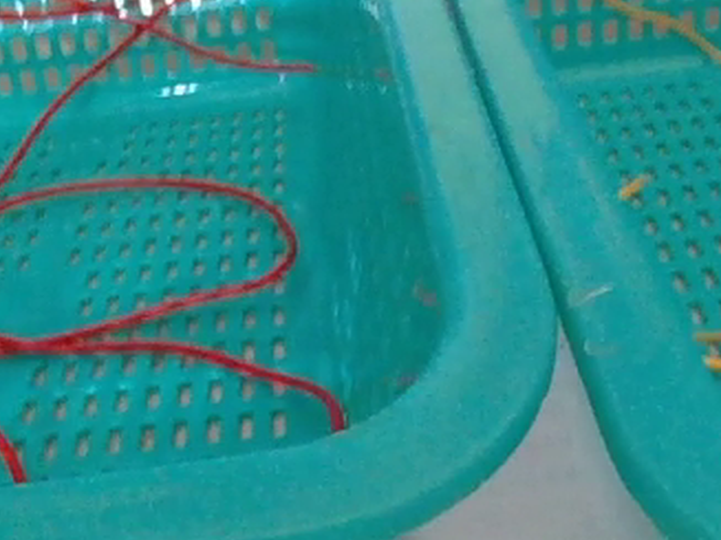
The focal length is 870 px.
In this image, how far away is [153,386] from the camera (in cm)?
24.6

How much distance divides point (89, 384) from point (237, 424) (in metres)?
0.049

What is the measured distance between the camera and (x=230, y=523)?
78 mm

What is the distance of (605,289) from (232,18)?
305 millimetres

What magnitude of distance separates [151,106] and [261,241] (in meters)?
0.119

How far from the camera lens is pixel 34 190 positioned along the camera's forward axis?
0.330 metres

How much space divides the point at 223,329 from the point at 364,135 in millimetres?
86

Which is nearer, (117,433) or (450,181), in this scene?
(450,181)

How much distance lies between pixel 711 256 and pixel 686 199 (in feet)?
0.113

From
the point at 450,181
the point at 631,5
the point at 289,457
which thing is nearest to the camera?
the point at 289,457

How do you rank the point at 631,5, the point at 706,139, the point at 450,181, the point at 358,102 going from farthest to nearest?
the point at 631,5
the point at 706,139
the point at 358,102
the point at 450,181

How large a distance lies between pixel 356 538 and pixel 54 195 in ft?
0.925

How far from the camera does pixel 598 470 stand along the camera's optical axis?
0.690ft

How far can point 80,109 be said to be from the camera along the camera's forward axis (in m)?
0.382

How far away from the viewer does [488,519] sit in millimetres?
202

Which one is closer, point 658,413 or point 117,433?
point 658,413

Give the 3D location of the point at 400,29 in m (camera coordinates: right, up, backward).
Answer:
(0.008, 0.045, -0.170)

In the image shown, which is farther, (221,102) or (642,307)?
(221,102)

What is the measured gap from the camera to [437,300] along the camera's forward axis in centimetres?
11.2

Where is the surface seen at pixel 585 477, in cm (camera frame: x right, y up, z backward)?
(5.5, -5.1, -20.9)

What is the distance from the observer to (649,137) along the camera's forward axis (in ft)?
1.062

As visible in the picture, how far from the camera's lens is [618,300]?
10.1cm

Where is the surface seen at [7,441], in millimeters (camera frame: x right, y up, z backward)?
(-96, -47, -232)
